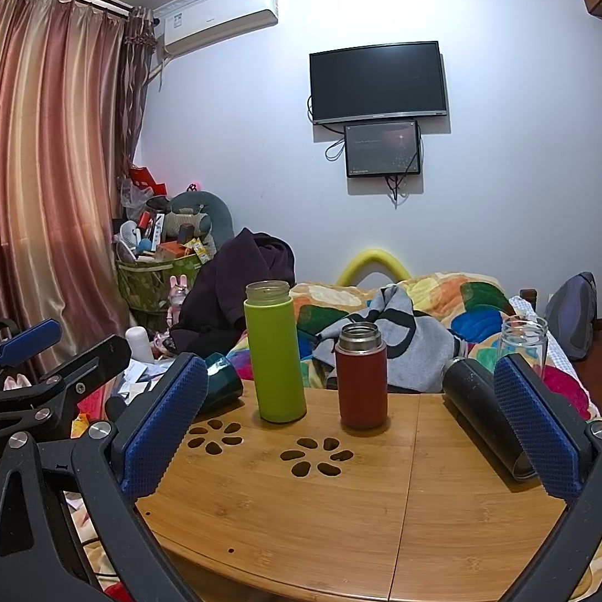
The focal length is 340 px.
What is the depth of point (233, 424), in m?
0.400
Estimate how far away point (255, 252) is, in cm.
116.4
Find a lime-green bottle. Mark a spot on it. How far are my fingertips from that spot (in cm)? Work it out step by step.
Where the fingertips would meet: at (350, 356), depth ≈ 12.9 cm
Lime-green bottle: at (271, 325), depth ≈ 39.0 cm
Forward = object depth − fingertip depth = 39.0 − 12.9 = 26.1 cm
Right of the fingertips ≈ -9.1 cm
Down from the fingertips ≈ 3.7 cm
Total distance = √(forward² + right² + down²) = √(26.1² + (-9.1)² + 3.7²) = 27.9 cm
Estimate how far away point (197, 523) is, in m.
0.223
